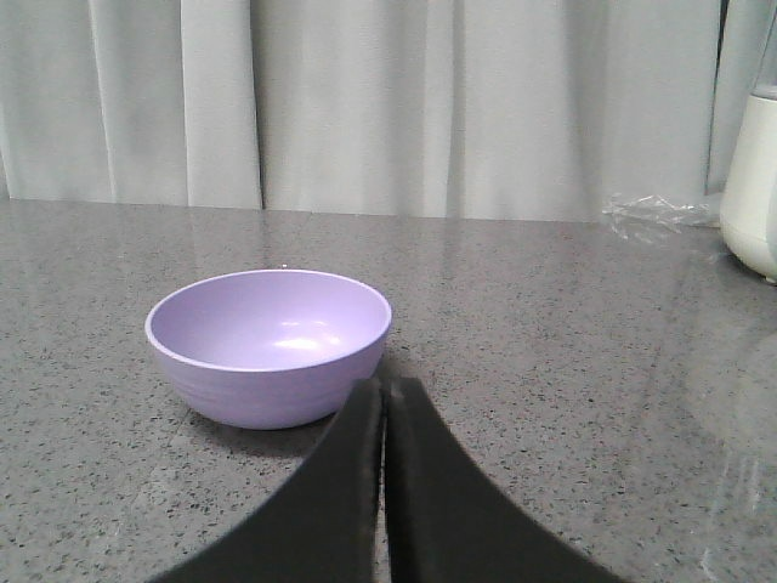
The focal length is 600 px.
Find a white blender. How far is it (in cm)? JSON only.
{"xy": [748, 205], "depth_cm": 55.4}
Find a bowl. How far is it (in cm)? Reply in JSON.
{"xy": [265, 349], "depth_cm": 38.1}
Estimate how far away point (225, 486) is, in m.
0.288
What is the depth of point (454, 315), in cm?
48.4
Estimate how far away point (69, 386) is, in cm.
36.8
